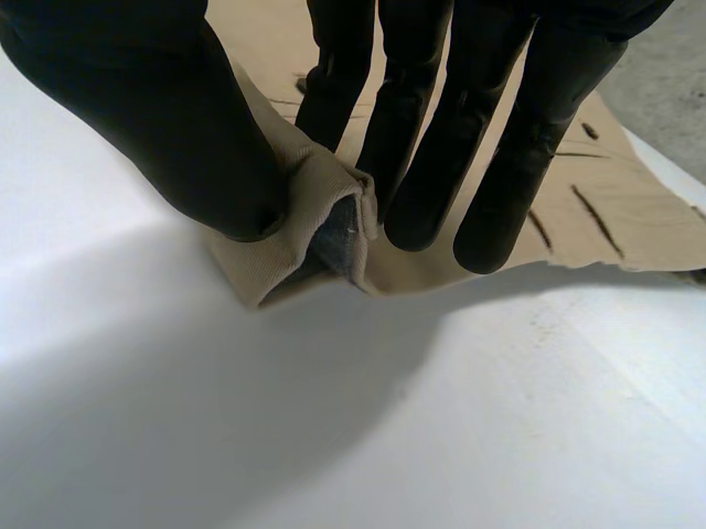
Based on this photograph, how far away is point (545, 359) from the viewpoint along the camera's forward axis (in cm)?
16.5

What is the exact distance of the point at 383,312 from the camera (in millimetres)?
146

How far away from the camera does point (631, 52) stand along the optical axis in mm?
579

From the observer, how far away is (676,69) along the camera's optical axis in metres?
0.553

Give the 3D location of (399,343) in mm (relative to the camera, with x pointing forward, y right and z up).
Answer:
(140, 16, -27)

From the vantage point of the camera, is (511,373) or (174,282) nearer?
(174,282)

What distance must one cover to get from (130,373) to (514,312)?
140 mm

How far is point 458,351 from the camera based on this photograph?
0.486ft

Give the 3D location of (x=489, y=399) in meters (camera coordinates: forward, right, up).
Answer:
(0.140, 0.045, -0.045)

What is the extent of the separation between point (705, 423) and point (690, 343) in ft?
0.192

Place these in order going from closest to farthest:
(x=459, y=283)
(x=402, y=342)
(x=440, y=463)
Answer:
1. (x=440, y=463)
2. (x=402, y=342)
3. (x=459, y=283)

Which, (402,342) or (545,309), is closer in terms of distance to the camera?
(402,342)

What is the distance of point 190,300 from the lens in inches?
4.86

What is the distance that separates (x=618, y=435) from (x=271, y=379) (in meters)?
0.127

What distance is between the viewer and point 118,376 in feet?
0.342

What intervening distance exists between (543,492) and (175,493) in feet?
0.330

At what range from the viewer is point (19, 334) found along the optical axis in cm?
10.3

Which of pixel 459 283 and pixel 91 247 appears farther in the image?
pixel 459 283

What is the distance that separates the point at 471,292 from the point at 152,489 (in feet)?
0.417

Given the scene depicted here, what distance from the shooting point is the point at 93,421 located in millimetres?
97

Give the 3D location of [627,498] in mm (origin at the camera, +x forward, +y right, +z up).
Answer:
(137, 88, -76)

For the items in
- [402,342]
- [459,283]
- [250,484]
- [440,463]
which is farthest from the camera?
[459,283]
